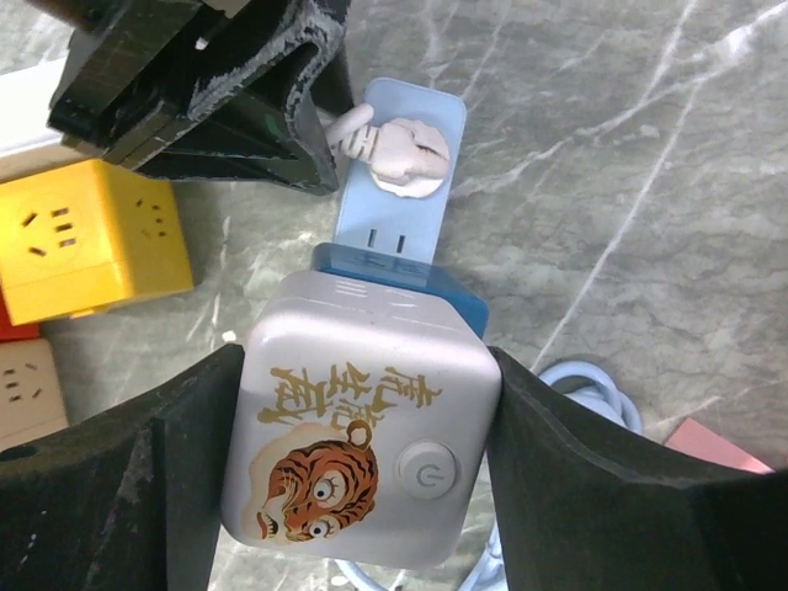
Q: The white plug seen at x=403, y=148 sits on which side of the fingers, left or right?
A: Right
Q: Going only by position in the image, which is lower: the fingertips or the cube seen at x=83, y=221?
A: The fingertips
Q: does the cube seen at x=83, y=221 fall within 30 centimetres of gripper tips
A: Yes
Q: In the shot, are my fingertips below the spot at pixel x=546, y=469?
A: No
